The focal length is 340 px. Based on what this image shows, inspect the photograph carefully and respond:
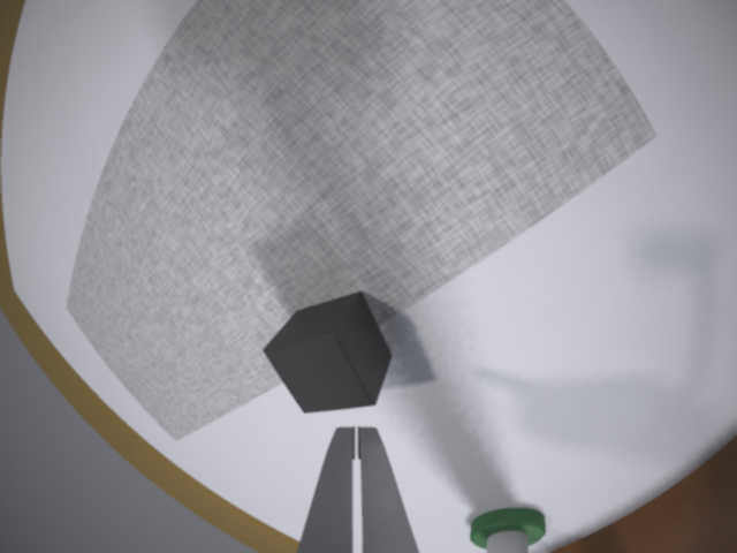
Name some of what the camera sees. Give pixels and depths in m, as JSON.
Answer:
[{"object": "block", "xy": [332, 355], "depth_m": 0.178}]

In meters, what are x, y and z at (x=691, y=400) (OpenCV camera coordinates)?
(0.281, 0.108, 0.183)

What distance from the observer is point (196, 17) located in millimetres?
166

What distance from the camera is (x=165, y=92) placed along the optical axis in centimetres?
19.5

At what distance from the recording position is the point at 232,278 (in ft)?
0.799

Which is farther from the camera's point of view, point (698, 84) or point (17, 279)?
point (17, 279)

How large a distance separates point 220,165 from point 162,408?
1.143ft

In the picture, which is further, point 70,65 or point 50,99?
point 50,99

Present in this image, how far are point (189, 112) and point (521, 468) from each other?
1.313ft

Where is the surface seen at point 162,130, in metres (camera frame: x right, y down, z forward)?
(-0.157, -0.111, 0.208)

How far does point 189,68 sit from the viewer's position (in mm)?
183

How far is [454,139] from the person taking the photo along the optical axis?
16.7 cm

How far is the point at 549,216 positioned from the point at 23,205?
0.654 m

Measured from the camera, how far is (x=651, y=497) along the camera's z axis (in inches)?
9.32

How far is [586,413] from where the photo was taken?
0.702ft

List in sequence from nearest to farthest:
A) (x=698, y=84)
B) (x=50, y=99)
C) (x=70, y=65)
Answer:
(x=698, y=84), (x=70, y=65), (x=50, y=99)

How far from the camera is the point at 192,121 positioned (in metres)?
0.199

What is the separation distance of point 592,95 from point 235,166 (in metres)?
0.222
